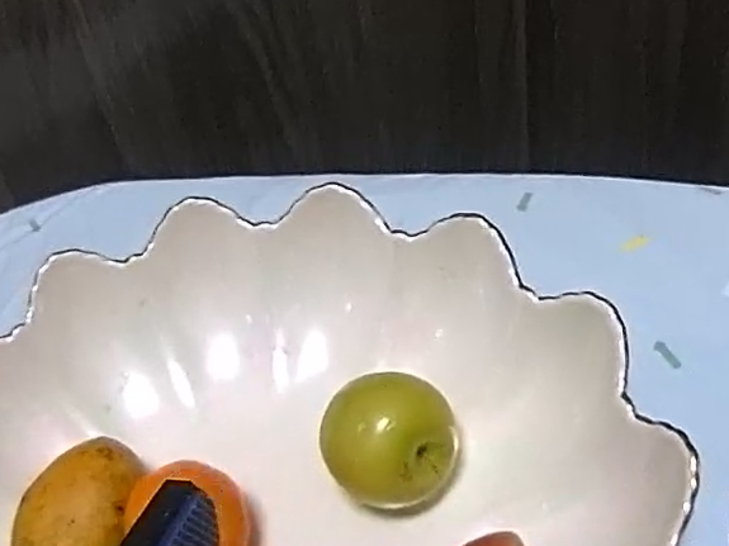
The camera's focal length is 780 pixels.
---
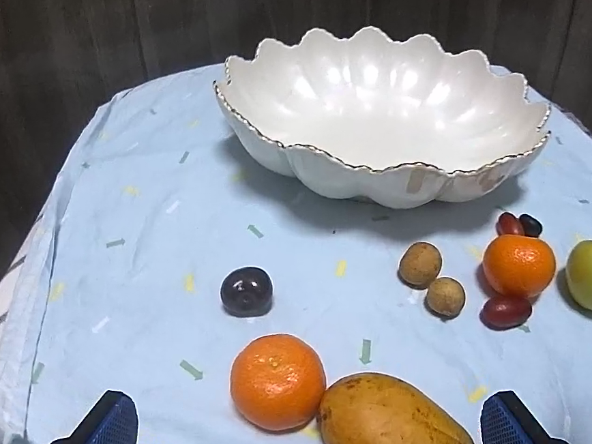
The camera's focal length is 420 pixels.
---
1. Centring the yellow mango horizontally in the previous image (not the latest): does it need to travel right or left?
Right.
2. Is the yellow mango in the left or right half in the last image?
Right.
